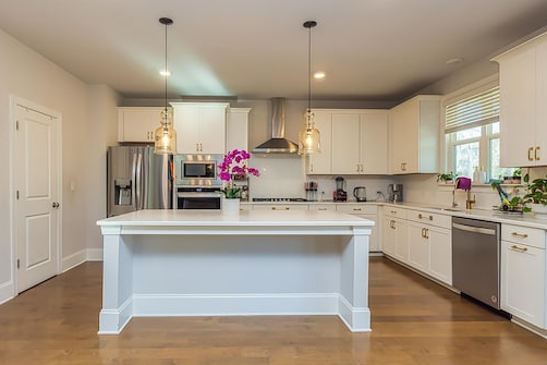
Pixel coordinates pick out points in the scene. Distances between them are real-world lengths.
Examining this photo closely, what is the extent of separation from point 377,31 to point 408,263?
303 cm

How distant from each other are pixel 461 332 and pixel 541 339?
54 centimetres

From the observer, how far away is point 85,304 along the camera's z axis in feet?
9.89

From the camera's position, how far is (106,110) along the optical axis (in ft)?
15.5

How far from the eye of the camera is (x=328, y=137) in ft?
18.0

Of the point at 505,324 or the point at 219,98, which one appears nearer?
the point at 505,324

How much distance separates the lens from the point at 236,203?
292cm

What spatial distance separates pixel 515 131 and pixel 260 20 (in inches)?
99.9

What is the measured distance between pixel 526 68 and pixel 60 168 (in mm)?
5115

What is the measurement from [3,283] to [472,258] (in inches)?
181

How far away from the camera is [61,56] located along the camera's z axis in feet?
11.8

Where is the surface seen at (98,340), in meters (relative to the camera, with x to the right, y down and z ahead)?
(-1.30, 1.17, 2.33)

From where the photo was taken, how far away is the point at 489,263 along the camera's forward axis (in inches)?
121

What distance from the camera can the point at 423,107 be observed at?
4.74m

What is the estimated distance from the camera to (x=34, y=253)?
350cm

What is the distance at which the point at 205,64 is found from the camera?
3924mm

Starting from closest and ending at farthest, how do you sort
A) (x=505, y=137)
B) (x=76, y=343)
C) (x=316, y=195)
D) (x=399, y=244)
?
(x=76, y=343) → (x=505, y=137) → (x=399, y=244) → (x=316, y=195)

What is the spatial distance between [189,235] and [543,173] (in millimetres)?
3377

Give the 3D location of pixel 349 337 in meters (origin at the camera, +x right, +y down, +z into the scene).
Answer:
(0.57, 1.18, 2.53)

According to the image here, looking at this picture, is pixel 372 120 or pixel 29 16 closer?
pixel 29 16

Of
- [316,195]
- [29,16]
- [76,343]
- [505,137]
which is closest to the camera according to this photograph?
[76,343]

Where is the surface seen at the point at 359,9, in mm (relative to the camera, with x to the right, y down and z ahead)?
(702, -1441, 2737)

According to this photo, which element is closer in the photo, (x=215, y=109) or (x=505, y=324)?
(x=505, y=324)
